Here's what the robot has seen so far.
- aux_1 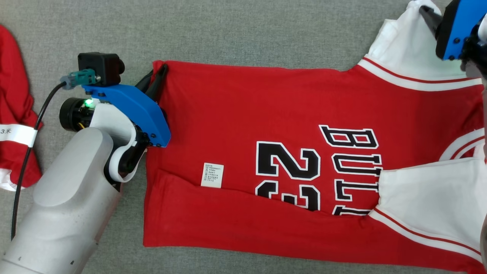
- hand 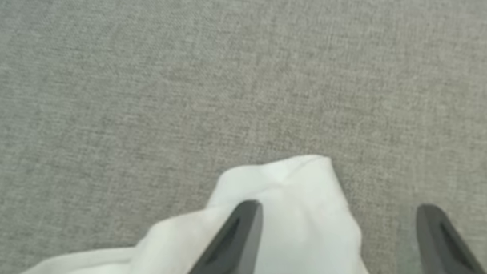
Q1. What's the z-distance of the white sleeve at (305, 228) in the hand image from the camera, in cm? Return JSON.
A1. {"result_cm": 11.0}

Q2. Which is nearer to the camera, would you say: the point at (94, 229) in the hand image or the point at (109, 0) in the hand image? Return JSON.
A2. {"result": "point at (94, 229) in the hand image"}

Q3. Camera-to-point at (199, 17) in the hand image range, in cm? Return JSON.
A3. {"result_cm": 14.6}

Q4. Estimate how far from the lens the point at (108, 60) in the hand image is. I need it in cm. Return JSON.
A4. {"result_cm": 14.3}

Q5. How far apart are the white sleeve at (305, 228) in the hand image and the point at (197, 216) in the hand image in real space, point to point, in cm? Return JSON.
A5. {"result_cm": 3.0}

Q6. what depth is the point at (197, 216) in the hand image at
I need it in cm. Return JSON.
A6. {"result_cm": 11.3}

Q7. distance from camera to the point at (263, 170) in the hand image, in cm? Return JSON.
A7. {"result_cm": 11.7}

